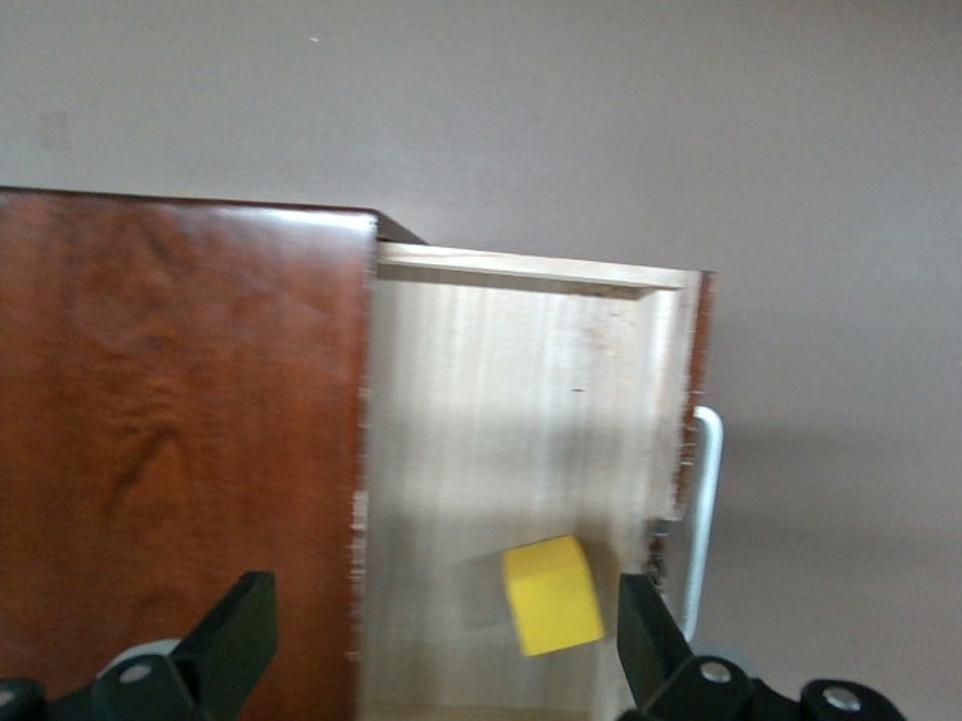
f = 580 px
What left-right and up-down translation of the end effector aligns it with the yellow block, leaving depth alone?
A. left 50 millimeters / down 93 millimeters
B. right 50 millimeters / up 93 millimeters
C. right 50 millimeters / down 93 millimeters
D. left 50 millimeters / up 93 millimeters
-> C
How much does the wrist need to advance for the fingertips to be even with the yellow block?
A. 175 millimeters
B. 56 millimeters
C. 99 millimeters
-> A
